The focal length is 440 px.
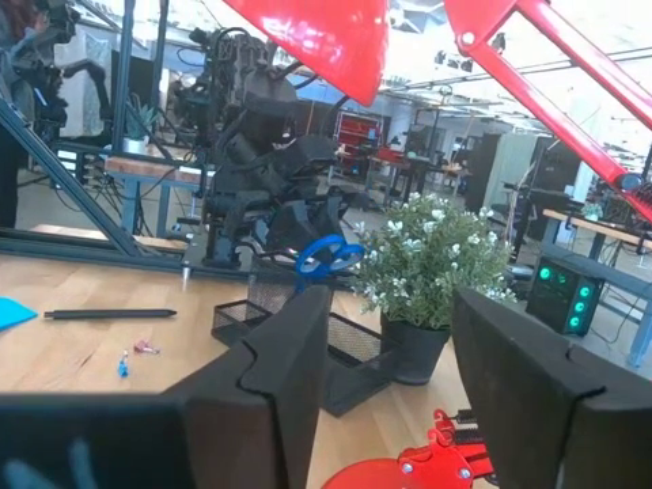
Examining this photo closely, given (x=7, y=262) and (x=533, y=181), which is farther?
(x=533, y=181)

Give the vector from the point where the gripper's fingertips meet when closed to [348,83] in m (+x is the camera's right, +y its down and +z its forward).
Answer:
(-0.003, -0.107, 0.135)

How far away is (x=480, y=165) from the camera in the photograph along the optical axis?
13.979 ft

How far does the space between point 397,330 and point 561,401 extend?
0.454 m

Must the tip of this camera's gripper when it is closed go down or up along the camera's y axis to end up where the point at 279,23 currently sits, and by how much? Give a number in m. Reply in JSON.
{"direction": "up", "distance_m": 0.135}

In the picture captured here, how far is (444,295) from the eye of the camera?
444mm

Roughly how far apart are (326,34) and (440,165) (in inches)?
171.22

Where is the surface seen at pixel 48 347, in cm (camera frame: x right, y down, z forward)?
(-29.1, 10.8, 47.6)

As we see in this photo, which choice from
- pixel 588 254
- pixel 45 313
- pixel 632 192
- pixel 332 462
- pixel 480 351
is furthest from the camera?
pixel 588 254

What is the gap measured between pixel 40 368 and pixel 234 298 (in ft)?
0.961

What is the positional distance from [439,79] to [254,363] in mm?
4622

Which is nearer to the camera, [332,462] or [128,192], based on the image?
[332,462]

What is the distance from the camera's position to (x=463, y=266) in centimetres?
44.7

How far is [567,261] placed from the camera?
11.272 ft

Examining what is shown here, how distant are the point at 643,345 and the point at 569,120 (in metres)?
3.458

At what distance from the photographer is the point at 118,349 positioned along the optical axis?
49.7cm

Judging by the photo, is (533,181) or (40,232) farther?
(533,181)

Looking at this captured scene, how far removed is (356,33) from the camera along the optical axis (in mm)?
246

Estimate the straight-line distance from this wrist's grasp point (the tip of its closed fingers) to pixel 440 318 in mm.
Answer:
376

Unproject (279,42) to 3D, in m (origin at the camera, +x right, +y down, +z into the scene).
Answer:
(-0.025, -0.108, 0.238)

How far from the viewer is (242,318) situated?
621mm

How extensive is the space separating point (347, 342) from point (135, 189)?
1.586 meters

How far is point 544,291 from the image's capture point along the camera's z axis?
3.455 m

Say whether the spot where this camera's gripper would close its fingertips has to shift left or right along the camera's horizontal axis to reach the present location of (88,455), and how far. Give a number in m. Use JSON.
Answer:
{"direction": "left", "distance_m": 0.035}

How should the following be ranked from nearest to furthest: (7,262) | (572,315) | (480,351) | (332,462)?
(480,351) → (332,462) → (7,262) → (572,315)

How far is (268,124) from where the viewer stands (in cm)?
55.4

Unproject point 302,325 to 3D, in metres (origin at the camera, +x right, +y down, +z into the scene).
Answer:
(-0.004, 0.016, 0.087)
